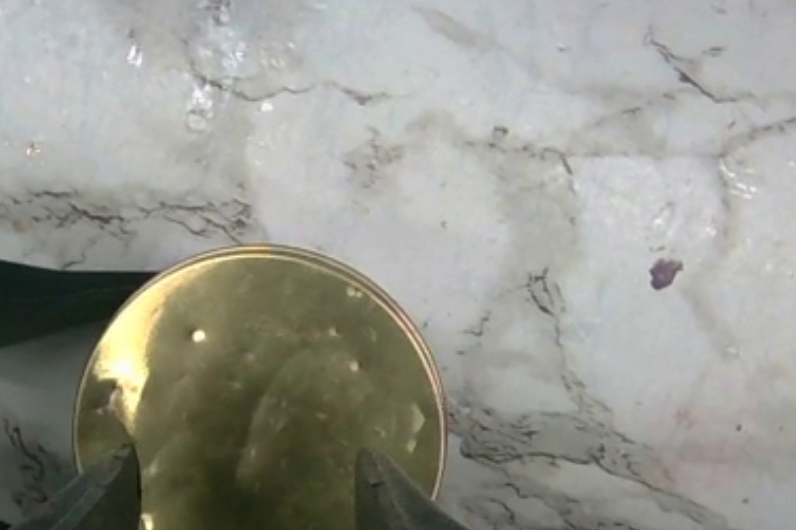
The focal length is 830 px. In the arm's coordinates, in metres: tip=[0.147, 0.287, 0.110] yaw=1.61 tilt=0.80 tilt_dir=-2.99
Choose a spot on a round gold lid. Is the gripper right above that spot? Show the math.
Round gold lid: pixel (258, 364)
Where the gripper would land: (268, 444)
Offset right in the picture ≈ -0.001 m
Offset up in the picture ≈ 0.017 m
Picture right, in the arm's axes = (cos(yaw), sin(yaw)) = (cos(1.61), sin(1.61)) = (-0.039, 0.999)
Picture up, in the arm's axes = (-sin(yaw), cos(yaw)) = (-0.999, -0.039)
Move = offset right × picture right + offset up × picture up = -0.001 × (-0.039, 0.999) + 0.017 × (-0.999, -0.039) = (-0.017, -0.002) m
Goal = tip + move = (0.147, 0.287) + (-0.017, -0.002) = (0.130, 0.285) m
Length of the move = √((-0.017)² + (-0.002)²) = 0.017 m
Lined up (within 0.02 m)? 0.017 < 0.02, so yes
